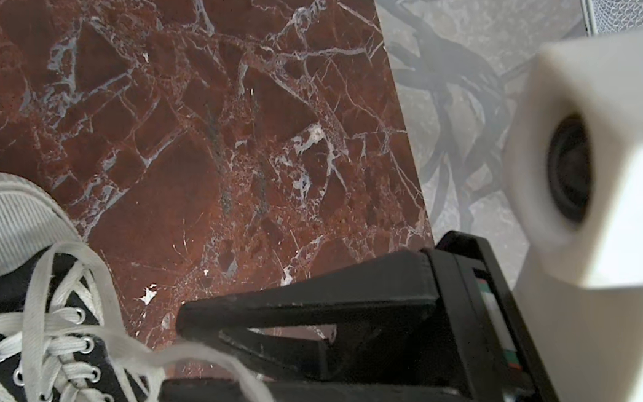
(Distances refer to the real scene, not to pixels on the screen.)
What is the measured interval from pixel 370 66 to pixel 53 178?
39.2 cm

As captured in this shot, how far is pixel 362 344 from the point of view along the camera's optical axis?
139 millimetres

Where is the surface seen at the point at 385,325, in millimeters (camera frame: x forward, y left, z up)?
(132, -19, -37)

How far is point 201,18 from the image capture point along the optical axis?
0.349 m

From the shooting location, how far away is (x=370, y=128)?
0.516 metres

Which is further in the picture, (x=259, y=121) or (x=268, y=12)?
(x=268, y=12)

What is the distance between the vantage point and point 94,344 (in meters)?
0.199

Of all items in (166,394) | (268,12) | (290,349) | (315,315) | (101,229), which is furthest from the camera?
(268,12)

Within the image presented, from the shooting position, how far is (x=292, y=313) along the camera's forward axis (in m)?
0.123

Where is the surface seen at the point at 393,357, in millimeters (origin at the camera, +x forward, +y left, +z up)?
(143, -23, -50)

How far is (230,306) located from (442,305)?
0.062 m

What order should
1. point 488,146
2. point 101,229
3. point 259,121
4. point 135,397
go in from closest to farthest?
point 135,397
point 101,229
point 259,121
point 488,146

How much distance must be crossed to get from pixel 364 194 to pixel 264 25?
0.198 meters

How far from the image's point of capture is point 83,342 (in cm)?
19.2

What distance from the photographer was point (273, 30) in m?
0.414

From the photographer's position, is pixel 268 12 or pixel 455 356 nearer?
pixel 455 356

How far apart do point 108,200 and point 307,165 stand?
0.207 meters

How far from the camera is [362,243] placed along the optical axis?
47.5 centimetres

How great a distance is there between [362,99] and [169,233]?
29.6 cm

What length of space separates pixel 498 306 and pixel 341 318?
0.048 meters

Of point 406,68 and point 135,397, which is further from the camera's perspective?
point 406,68

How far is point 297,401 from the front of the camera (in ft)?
0.329

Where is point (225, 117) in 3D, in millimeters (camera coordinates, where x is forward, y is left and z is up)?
(353, 84, 66)
